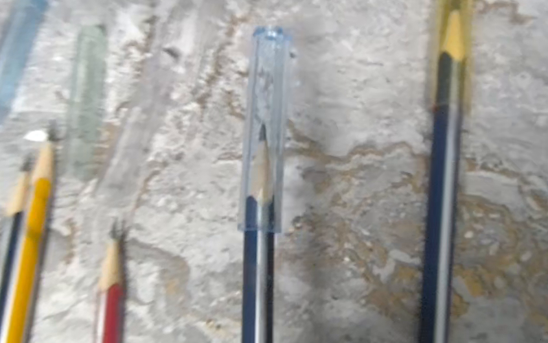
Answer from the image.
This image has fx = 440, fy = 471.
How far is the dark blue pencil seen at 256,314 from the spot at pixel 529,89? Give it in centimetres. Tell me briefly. It comes to 9.0 cm.
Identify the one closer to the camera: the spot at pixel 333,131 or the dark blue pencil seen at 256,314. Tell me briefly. Going with the dark blue pencil seen at 256,314.
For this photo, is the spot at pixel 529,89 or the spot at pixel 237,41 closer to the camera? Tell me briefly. The spot at pixel 529,89 is closer.
